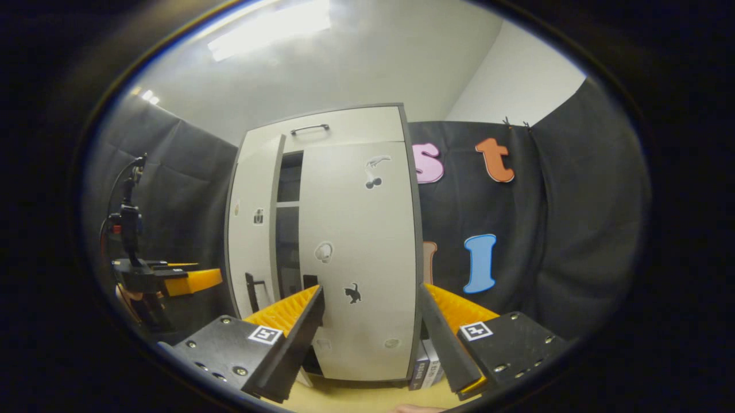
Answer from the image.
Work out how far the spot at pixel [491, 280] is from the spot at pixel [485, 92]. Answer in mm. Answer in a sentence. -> I'd say 1886 millimetres.
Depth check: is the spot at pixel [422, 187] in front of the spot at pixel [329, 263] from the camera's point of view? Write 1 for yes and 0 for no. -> 0
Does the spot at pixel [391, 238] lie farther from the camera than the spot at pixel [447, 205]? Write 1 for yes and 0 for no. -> 0
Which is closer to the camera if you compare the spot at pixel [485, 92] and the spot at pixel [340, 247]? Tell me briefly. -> The spot at pixel [340, 247].
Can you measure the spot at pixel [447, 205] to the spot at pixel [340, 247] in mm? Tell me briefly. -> roughly 572 millimetres
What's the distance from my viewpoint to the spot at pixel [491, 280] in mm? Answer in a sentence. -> Its depth is about 654 millimetres.
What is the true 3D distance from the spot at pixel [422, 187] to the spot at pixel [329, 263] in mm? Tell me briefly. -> approx 597 millimetres
